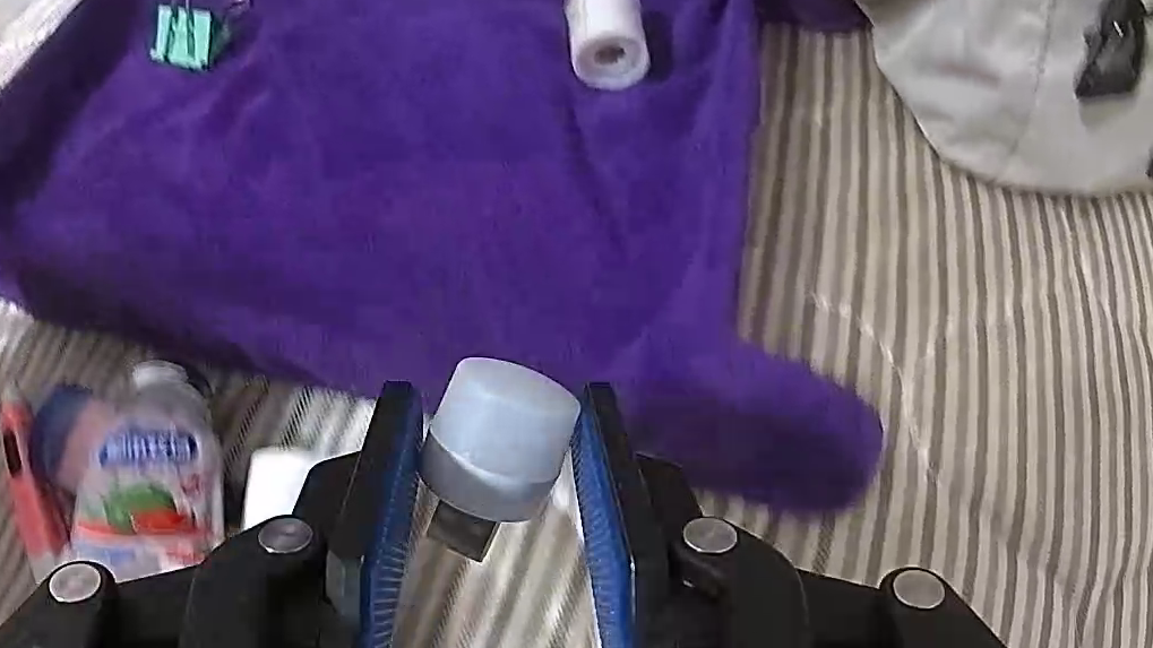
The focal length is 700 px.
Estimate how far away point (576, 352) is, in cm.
19.9
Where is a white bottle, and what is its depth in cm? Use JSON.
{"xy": [151, 464], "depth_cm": 15.7}
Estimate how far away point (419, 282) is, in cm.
22.1
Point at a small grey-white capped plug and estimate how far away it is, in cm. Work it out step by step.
Position in the image: (501, 447)
Edge pixels: (428, 431), (550, 488)
Apparent size = sqrt((550 - 428)^2 + (488 - 431)^2) = 135 px
True size ≈ 2.2 cm
Distance from the camera = focal length * true size / apparent size = 700 * 2.2 / 135 = 11.4 cm
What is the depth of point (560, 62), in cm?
27.1
